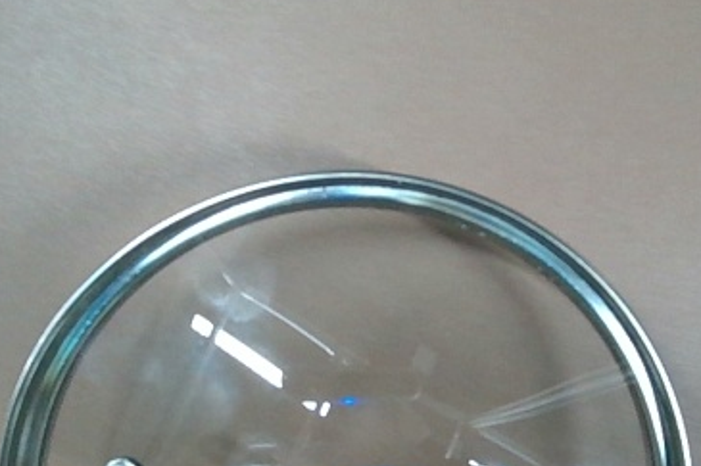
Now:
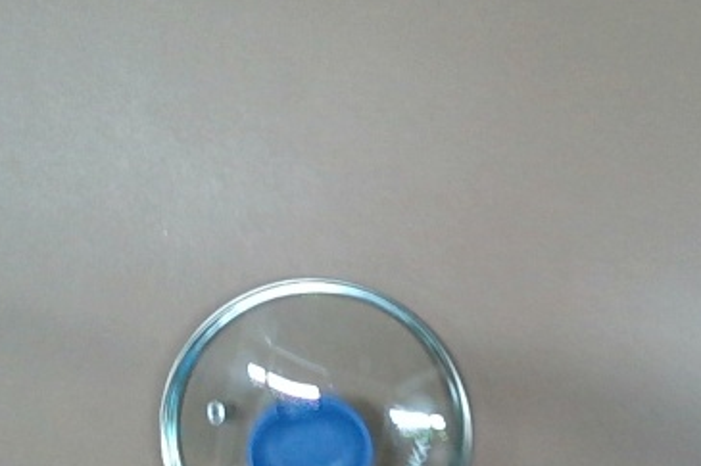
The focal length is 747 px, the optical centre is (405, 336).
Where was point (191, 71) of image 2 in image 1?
out of view
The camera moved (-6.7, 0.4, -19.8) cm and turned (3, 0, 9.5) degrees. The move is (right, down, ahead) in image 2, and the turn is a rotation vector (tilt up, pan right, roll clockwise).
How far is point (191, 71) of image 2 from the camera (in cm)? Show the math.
Match in image 1: out of view, so can't triangulate
Depth ~ 40.2 cm
